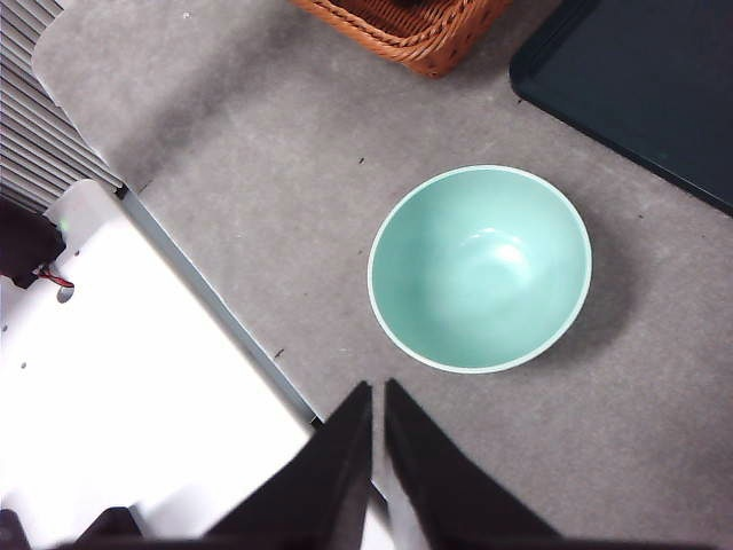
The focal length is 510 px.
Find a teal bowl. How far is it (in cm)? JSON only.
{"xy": [479, 258], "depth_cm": 33.6}
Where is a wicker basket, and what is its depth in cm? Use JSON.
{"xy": [428, 34], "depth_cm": 33.5}
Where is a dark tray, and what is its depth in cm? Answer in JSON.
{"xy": [635, 73], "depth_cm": 34.0}
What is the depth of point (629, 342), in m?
0.290
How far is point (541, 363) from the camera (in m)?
0.303
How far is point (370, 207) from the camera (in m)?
0.380
